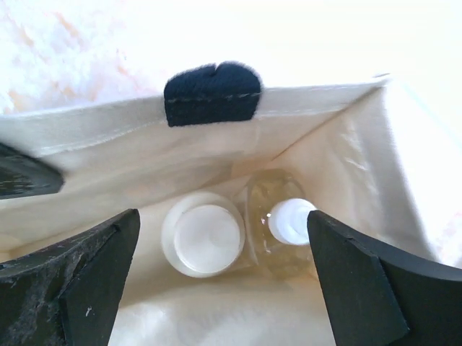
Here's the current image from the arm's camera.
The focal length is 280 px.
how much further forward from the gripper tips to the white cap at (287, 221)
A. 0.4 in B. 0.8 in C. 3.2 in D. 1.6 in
A
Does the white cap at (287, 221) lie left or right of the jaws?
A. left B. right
B
